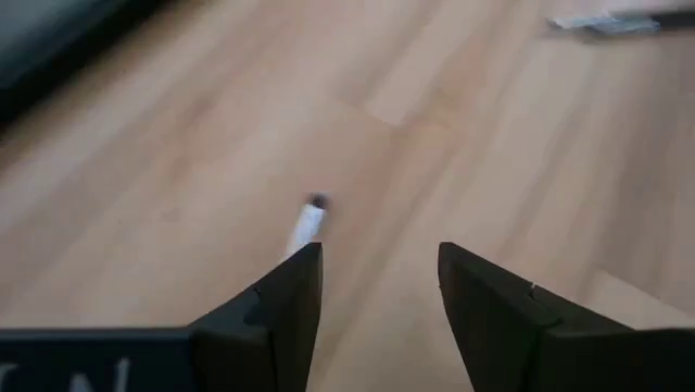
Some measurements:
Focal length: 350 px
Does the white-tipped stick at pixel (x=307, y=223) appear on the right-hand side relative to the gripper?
No.
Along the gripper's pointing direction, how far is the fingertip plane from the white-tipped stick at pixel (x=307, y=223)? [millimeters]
Approximately 34 mm.
